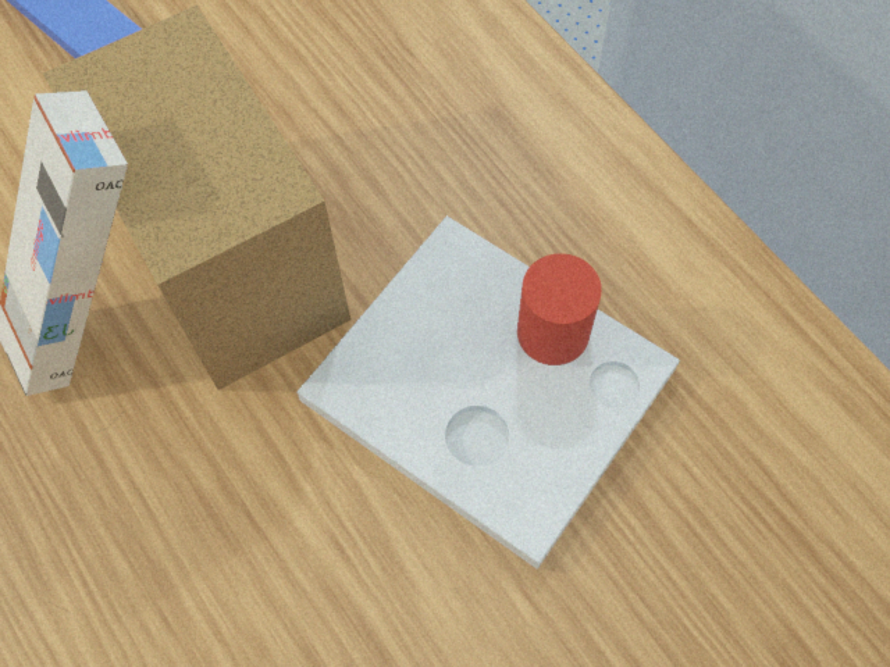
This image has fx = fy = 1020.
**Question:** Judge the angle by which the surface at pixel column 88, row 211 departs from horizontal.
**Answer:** ~90°

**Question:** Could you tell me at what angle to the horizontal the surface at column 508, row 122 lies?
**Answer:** ~0°

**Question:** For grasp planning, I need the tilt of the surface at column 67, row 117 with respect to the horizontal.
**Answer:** ~29°

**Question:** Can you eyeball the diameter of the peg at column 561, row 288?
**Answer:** ~3 cm

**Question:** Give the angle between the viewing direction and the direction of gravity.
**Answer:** ~25°

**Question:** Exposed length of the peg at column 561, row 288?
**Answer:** ~5 cm

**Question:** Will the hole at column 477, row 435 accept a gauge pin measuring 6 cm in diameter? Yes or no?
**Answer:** No

